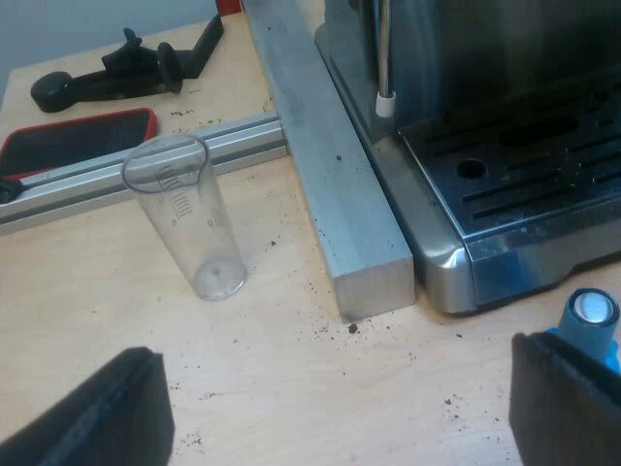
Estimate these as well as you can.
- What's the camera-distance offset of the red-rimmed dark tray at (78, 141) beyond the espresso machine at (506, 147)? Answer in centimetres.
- 14.6 centimetres
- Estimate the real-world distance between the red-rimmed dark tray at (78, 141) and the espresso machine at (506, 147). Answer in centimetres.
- 37.4 centimetres
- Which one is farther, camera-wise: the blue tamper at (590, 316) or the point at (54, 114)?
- the point at (54, 114)
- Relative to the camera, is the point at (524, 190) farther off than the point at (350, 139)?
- no
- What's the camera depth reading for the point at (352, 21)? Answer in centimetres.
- 41.1 centimetres
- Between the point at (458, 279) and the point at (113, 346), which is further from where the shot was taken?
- the point at (113, 346)
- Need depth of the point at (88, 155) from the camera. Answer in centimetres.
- 52.1 centimetres
